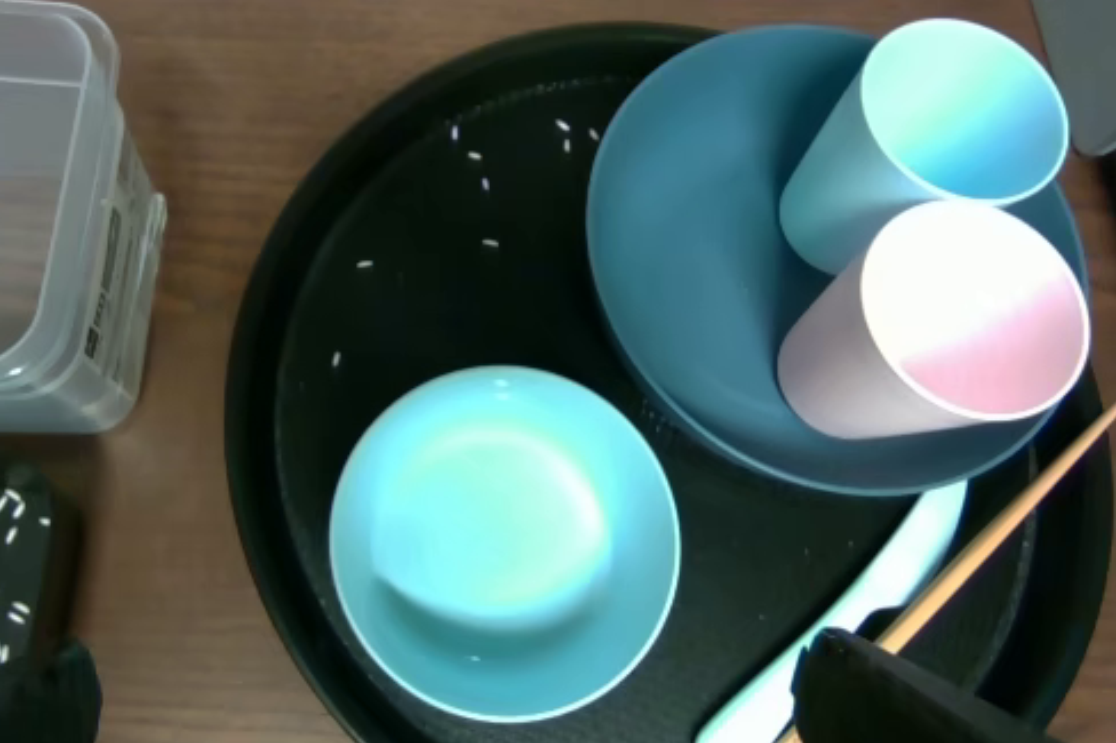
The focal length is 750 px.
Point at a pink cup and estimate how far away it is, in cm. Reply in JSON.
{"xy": [938, 341], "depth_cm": 26.1}
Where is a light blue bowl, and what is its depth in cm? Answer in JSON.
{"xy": [501, 504], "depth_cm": 29.8}
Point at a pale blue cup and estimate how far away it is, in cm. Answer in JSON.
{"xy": [943, 131], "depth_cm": 29.2}
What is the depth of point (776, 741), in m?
0.28
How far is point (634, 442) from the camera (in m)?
0.27
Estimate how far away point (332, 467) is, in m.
0.30
